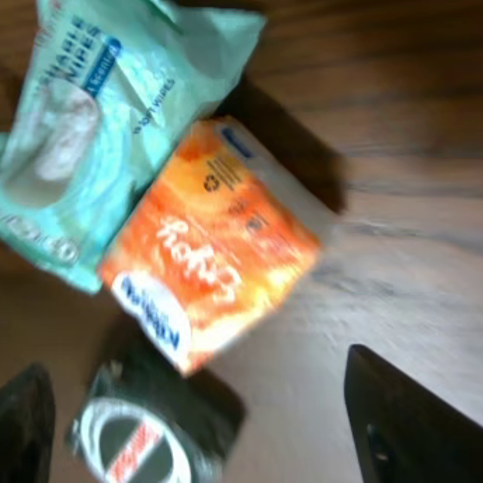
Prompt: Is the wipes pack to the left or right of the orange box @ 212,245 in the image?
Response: Left.

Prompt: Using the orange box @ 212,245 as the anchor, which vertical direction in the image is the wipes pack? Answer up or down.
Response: Up.

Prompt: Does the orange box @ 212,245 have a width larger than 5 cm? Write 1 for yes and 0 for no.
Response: 1

